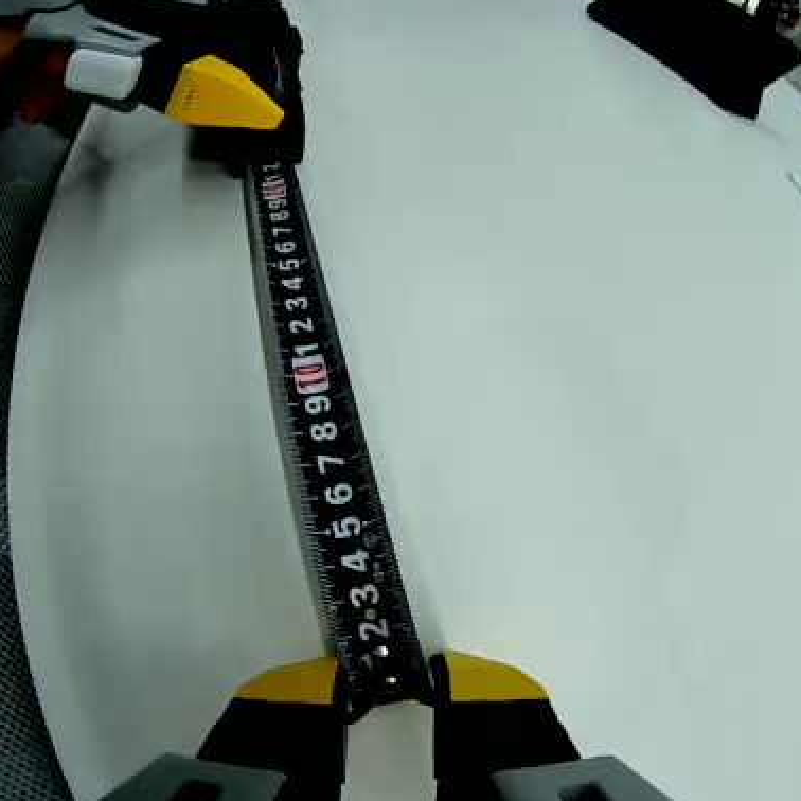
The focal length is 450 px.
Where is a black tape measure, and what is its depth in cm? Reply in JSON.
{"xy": [346, 535], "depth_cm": 11.9}
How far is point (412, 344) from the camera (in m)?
0.160
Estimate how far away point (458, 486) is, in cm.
14.5
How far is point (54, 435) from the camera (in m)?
0.149
